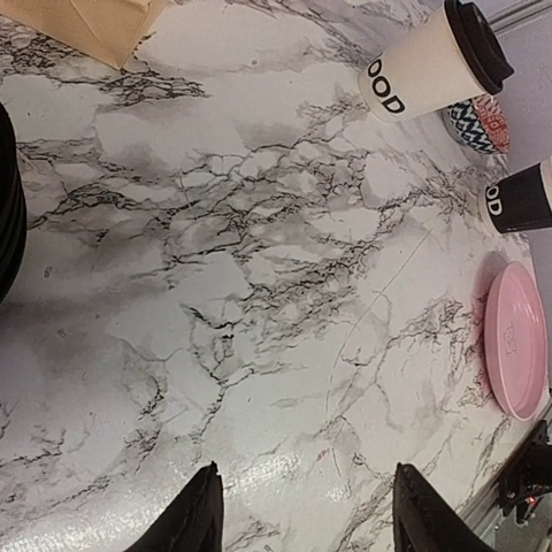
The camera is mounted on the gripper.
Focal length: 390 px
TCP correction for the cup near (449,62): Right 11.0cm / up 13.7cm
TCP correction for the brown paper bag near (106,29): Left 10.3cm / up 14.2cm
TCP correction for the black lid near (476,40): Right 12.9cm / up 15.7cm
